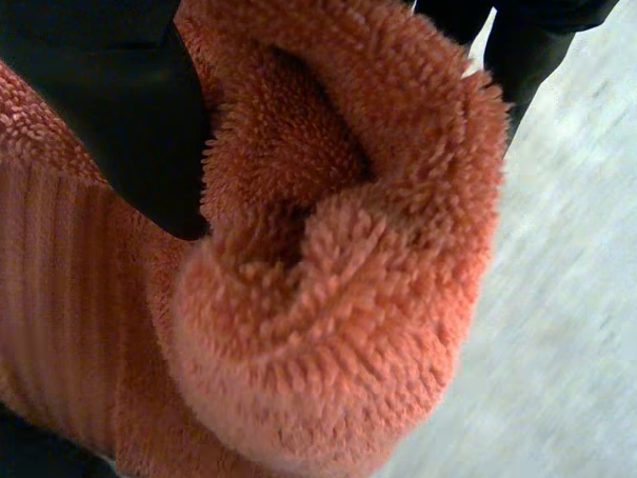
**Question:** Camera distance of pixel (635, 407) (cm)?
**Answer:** 54.9 centimetres

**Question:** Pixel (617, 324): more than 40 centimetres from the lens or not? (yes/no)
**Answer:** yes

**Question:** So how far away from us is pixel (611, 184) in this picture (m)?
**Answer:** 0.585 metres

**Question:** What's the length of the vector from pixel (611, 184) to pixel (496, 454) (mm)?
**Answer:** 402 millimetres

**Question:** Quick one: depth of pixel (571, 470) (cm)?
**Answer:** 52.8 centimetres

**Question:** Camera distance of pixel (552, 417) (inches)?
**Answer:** 21.0 inches

